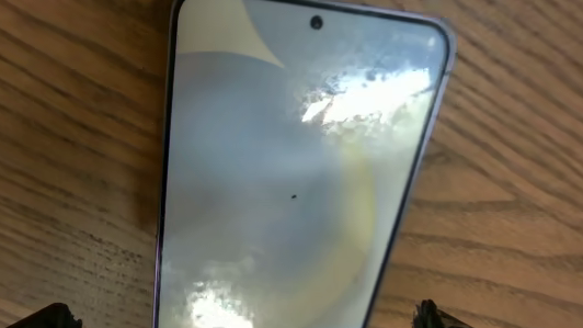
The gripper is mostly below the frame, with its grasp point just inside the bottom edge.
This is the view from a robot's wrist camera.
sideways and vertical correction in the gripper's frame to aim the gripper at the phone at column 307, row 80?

0.7 inches to the right, 2.3 inches up

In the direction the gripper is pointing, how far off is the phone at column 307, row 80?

1.2 inches

